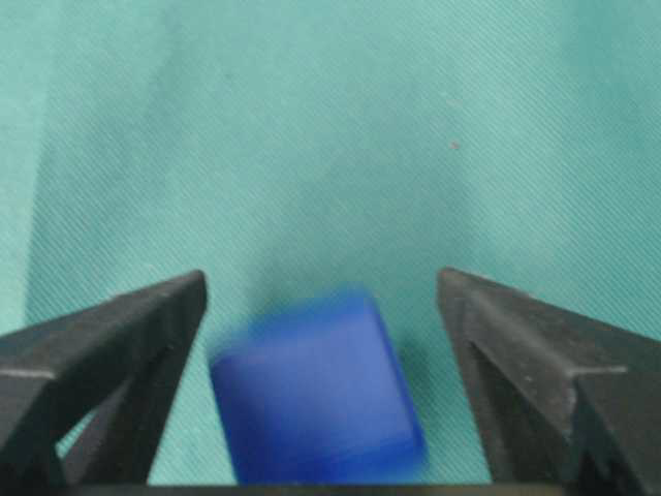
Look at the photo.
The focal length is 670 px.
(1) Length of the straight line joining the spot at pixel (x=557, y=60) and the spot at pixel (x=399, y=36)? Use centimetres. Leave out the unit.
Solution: 5
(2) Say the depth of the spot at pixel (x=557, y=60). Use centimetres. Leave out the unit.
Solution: 21
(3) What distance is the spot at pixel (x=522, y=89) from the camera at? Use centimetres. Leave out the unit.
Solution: 21
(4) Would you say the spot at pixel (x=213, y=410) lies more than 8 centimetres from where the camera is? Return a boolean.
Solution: true
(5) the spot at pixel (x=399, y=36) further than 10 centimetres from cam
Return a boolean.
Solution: true
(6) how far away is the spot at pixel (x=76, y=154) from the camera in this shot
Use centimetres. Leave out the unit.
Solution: 20
